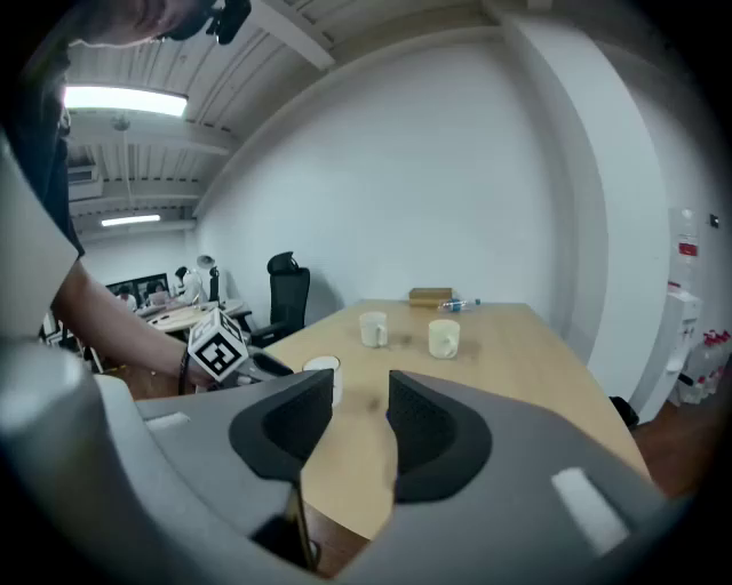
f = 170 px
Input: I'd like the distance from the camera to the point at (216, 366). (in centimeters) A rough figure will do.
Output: Approx. 21 centimeters
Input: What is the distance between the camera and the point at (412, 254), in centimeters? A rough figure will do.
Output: Approx. 99 centimeters
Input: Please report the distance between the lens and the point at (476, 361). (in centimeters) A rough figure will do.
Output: Approx. 39 centimeters
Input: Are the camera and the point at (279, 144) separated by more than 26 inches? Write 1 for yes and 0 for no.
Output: 1
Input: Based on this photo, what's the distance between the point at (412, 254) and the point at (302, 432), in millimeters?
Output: Approx. 1009 millimeters
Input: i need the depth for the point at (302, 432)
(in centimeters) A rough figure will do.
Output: Approx. 7 centimeters
